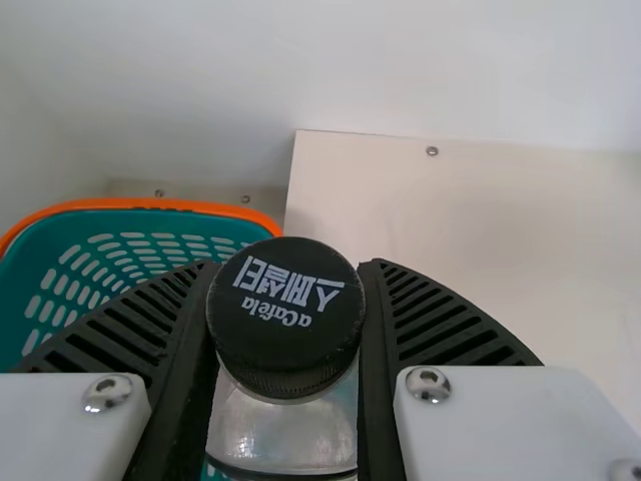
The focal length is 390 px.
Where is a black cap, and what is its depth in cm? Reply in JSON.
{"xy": [285, 301], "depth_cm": 9.6}
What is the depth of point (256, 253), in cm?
10.5
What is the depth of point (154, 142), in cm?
52.8
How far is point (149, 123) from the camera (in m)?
0.494
